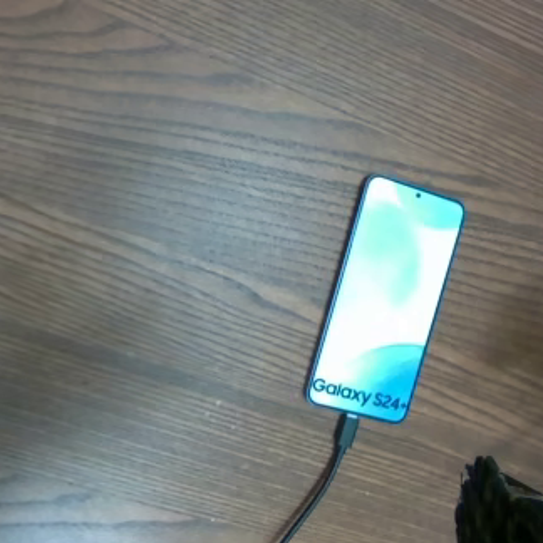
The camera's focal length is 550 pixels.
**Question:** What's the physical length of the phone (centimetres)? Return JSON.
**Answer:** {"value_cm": 15.7}

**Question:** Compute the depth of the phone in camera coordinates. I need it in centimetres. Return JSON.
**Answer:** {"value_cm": 36.1}

